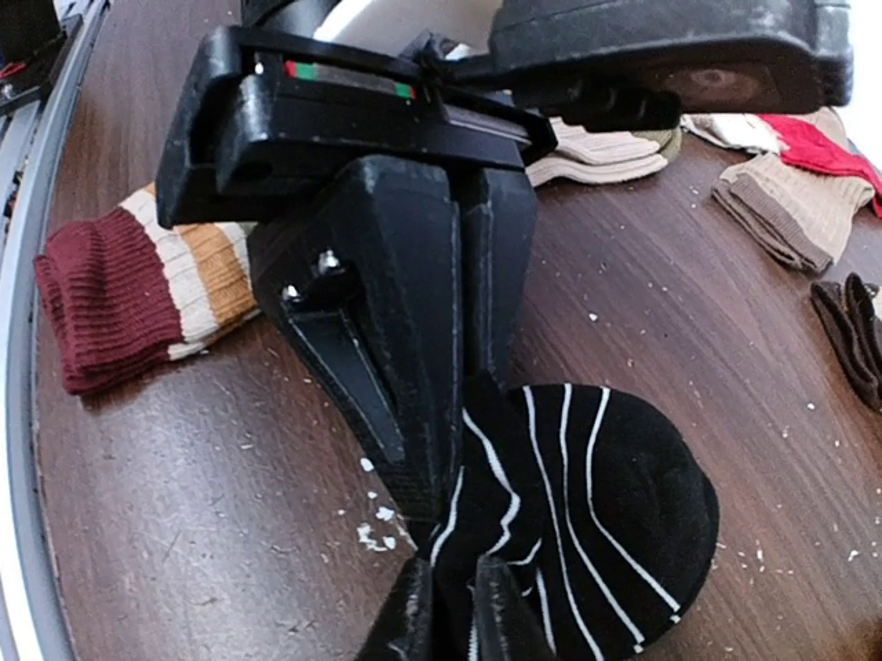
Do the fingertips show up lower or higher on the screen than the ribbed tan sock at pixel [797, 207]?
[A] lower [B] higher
[A]
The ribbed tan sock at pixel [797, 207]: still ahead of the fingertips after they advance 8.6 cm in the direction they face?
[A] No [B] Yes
[B]
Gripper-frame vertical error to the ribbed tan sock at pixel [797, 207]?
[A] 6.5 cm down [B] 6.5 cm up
[B]
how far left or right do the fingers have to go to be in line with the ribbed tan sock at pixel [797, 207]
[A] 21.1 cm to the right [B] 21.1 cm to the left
[A]
